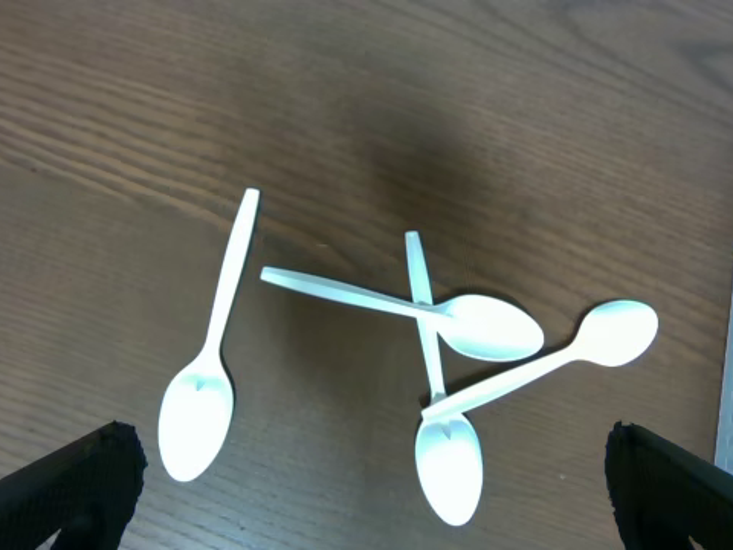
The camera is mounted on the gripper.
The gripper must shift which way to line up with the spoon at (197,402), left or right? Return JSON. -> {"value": "left"}
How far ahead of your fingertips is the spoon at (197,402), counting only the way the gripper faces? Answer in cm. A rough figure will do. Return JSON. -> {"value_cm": 14}
